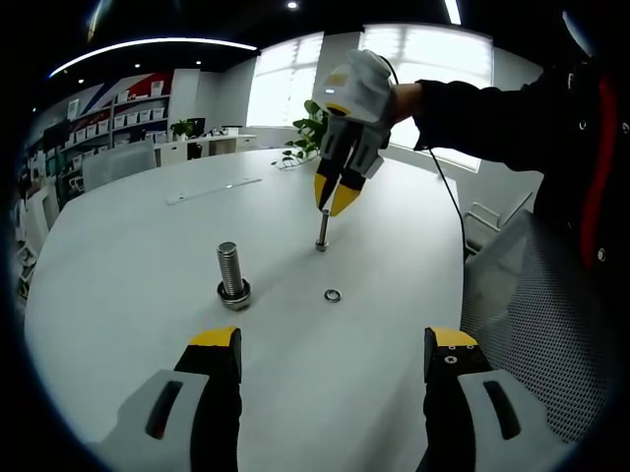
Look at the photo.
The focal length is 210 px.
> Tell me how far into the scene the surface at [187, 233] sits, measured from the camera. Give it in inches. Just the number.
11.6
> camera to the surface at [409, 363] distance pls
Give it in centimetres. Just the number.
16.1
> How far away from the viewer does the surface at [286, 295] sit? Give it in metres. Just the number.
0.223
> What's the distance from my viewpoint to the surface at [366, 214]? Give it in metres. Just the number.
0.465
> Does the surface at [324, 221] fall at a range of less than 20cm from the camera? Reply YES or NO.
NO
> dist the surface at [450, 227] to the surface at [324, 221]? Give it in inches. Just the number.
15.7
